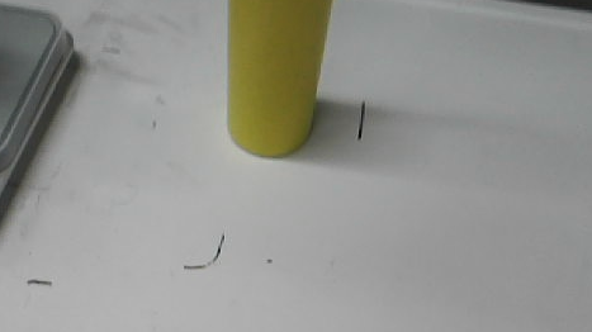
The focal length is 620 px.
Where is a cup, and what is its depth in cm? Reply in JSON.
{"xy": [282, 0], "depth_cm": 32.8}
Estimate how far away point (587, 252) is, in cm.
42.9
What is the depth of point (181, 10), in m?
0.55
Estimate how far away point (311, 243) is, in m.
0.43
